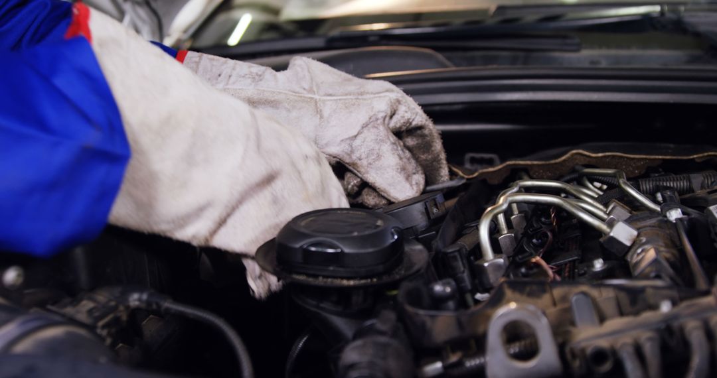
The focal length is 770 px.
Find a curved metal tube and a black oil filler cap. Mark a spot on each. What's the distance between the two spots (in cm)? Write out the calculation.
Curved metal tube: pixel (536, 200), depth ~ 70.0 cm
Black oil filler cap: pixel (340, 243), depth ~ 56.6 cm
Difference across the image ~ 17.8 cm
Depth difference = 70.0 - 56.6 = 13.4 cm
Total distance = sqrt(difference across the image**2 + depth difference**2) = sqrt(17.8**2 + 13.4**2) = 22.3 cm
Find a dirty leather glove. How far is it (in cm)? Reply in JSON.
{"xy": [204, 156], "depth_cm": 60.9}
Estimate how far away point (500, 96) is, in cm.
91.2
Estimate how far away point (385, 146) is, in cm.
77.1
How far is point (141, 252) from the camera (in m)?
0.64
